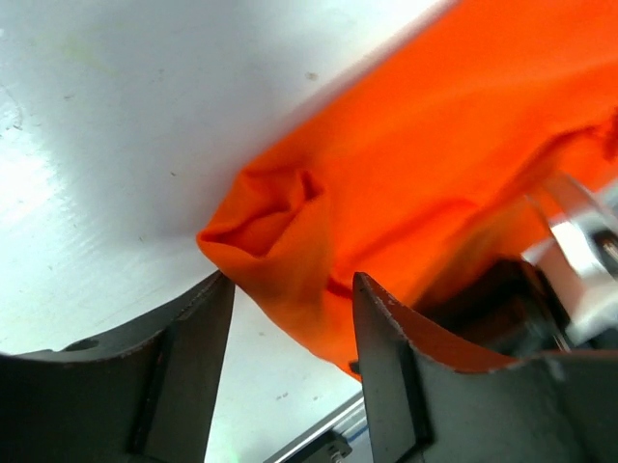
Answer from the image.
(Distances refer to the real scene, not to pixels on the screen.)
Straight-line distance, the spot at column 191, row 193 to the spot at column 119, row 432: 9.2 cm.
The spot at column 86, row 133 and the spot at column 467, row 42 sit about 15.0 cm from each other.
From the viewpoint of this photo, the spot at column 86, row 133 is 11.3 cm away.
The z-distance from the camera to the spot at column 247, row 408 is 26.1 cm.
